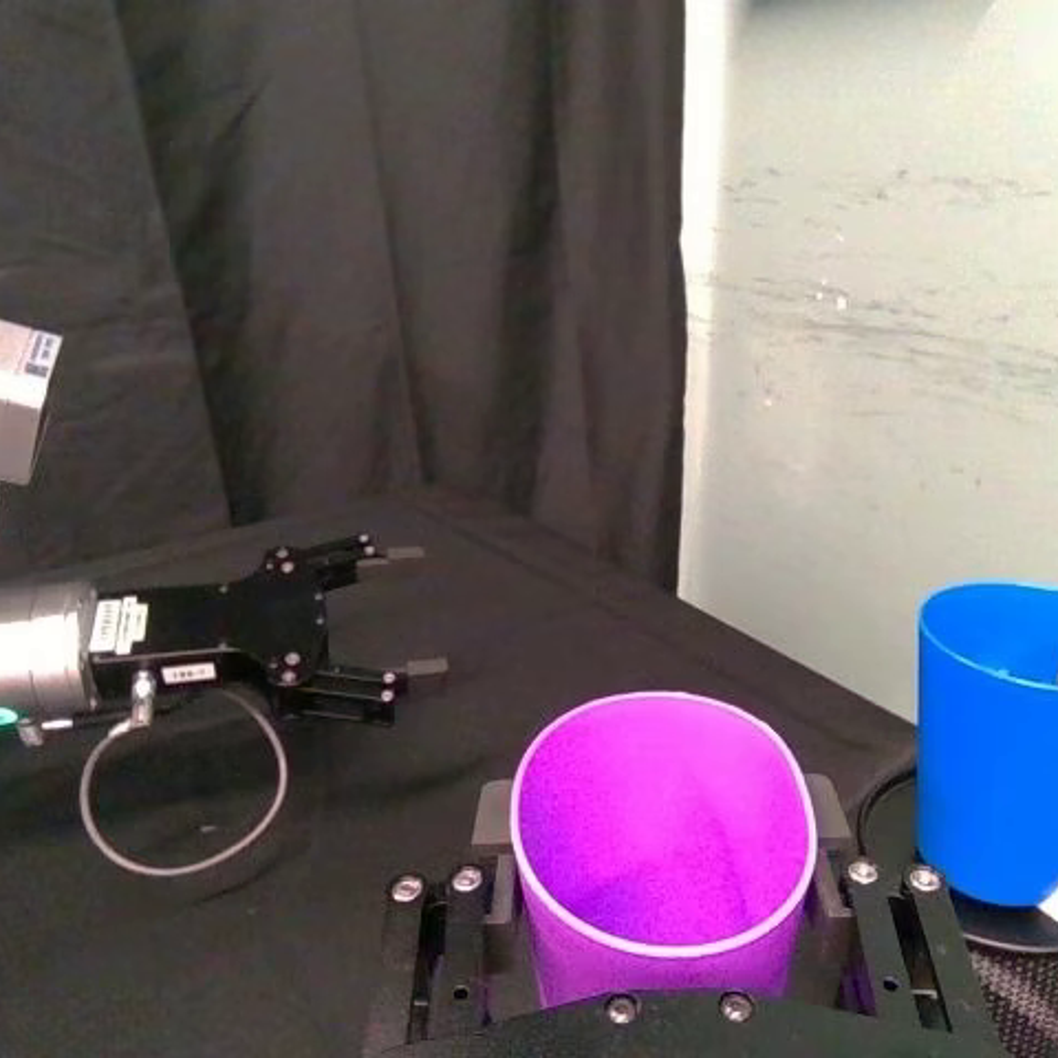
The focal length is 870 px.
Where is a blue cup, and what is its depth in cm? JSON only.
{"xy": [1021, 750], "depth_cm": 22.4}
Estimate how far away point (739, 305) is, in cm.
93.4
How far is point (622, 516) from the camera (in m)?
1.020
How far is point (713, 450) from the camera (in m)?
1.026
